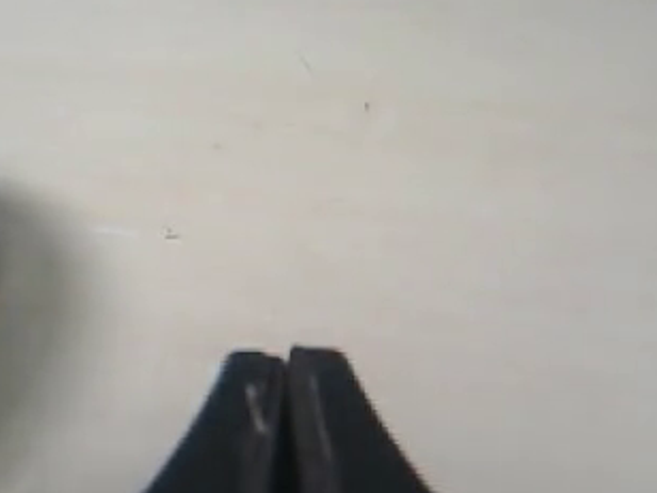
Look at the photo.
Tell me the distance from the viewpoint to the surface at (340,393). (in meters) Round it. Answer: Somewhere near 0.11 meters.
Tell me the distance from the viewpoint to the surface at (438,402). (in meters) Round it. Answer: Roughly 0.34 meters from the viewpoint.
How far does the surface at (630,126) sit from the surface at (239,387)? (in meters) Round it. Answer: Estimated: 0.39 meters.
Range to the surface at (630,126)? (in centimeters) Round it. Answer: Its depth is about 46 centimeters.
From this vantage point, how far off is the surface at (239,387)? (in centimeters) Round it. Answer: Somewhere near 11 centimeters.
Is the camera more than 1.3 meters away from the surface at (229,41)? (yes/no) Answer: no
